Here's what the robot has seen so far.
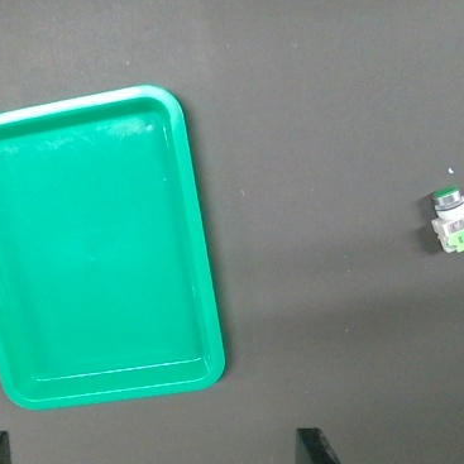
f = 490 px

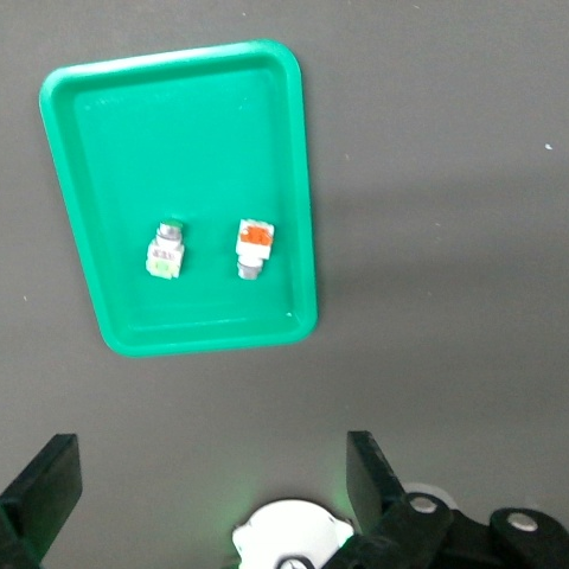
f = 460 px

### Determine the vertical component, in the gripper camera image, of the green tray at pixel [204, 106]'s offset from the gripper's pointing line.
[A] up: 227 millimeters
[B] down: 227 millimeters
A

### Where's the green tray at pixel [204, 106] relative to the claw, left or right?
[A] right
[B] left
B

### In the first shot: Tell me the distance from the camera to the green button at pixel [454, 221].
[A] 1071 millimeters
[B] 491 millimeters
B

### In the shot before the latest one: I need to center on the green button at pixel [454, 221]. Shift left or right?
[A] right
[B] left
A

